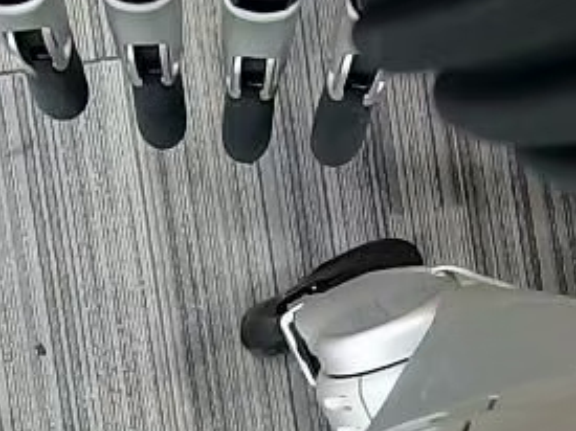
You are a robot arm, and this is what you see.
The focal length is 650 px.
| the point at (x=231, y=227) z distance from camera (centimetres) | 63.8 |
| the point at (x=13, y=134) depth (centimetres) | 63.2 |
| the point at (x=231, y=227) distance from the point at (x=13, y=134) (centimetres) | 23.2 |
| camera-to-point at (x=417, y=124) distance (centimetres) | 67.2 |
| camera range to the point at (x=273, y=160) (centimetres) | 65.2 |
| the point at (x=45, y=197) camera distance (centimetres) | 62.4 |
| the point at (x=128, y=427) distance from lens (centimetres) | 59.3 |
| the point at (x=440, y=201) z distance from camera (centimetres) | 66.3 |
